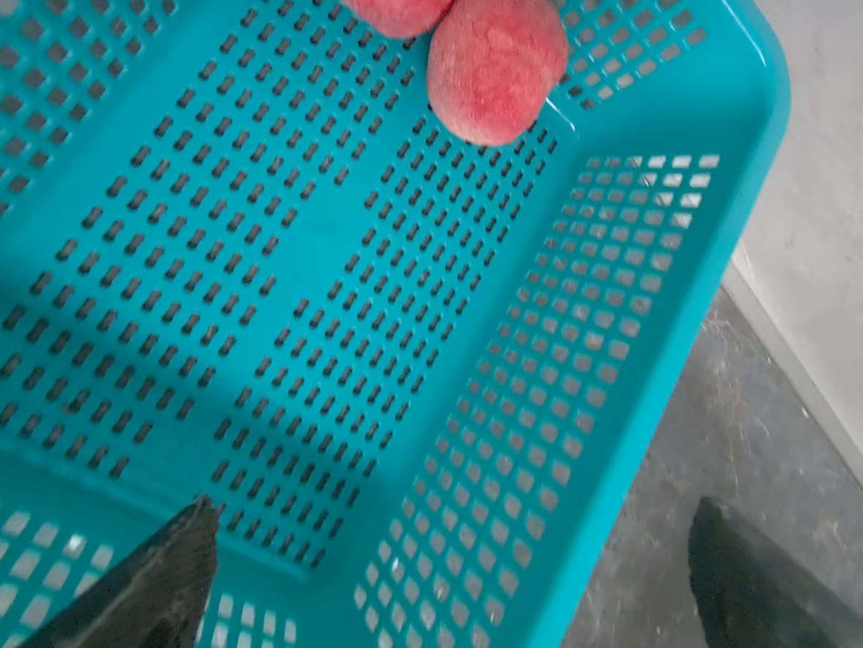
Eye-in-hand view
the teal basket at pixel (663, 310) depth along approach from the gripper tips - 4.3 inches
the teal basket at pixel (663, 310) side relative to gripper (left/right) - right
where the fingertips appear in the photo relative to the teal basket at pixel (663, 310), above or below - below
